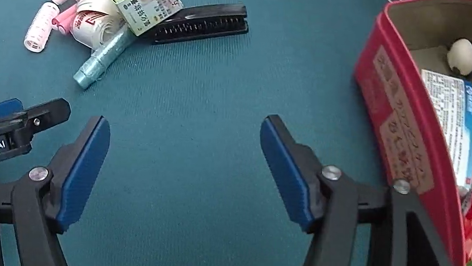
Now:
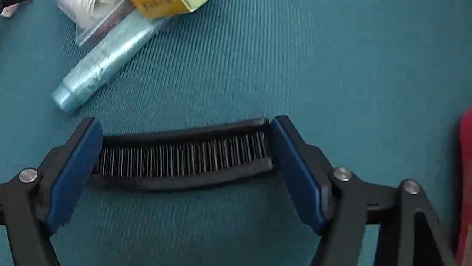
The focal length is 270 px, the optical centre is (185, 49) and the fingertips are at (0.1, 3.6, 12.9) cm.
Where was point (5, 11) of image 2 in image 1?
[33, 48]
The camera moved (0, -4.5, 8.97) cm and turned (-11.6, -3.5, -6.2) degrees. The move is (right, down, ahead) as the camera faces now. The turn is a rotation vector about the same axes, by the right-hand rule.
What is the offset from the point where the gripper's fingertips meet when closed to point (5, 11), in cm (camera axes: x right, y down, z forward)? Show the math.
Match in image 1: (33, 48)
Lens distortion: too large to triangulate
Estimated depth ≈ 20.4 cm
Right of the camera ≈ -16.4 cm
Down from the camera ≈ -3.4 cm
From the fingertips = (right, down, depth) - fingertips = (-16.4, -3.4, 20.4) - (0.1, 3.6, 12.9) = (-16.5, -7.0, 7.5) cm
Between the fingers? no
